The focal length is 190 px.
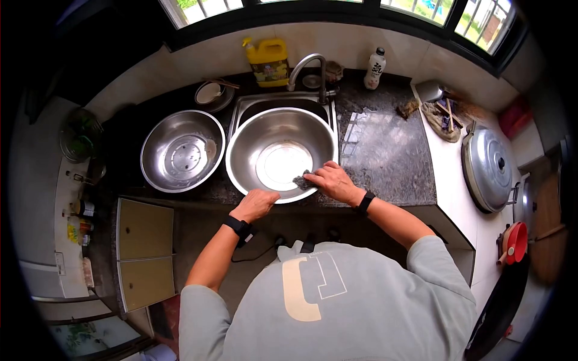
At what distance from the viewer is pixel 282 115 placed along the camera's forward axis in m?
0.539

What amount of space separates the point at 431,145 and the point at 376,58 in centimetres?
39.7

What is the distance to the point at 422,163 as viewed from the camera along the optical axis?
0.567 meters

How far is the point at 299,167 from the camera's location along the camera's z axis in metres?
0.613

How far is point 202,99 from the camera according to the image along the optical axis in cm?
63.4

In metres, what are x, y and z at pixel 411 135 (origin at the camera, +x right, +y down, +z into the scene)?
(0.470, -0.176, 0.596)

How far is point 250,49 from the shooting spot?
0.520 meters

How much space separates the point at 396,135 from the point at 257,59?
57.6cm

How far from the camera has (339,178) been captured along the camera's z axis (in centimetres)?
44.6

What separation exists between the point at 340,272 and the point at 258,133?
46.7 centimetres

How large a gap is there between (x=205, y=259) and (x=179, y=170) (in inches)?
16.66

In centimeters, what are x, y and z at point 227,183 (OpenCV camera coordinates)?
(-22.2, 1.1, 62.1)

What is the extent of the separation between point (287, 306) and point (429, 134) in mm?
771

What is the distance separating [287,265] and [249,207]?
19.6 centimetres

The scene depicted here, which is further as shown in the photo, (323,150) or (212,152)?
(212,152)

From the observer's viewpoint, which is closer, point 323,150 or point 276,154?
point 323,150

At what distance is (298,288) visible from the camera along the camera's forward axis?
214 millimetres

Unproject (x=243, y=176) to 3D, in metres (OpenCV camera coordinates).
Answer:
(-0.143, -0.013, 0.548)

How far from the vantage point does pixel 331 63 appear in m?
0.603

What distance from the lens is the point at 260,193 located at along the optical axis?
1.497 ft
